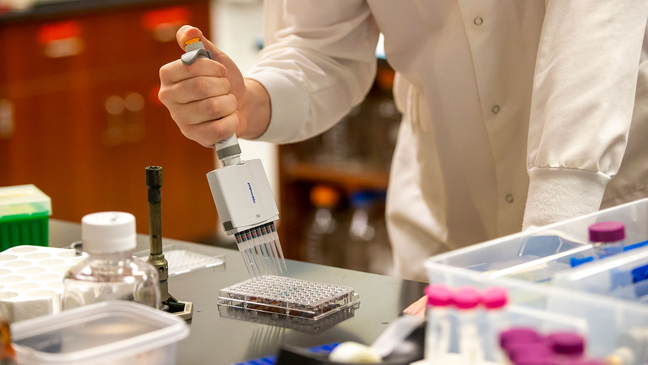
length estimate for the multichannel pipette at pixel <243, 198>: 25 cm
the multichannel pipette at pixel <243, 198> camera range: 104 cm
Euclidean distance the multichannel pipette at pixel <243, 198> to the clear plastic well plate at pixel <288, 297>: 11 cm
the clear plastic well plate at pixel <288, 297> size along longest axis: 14 cm
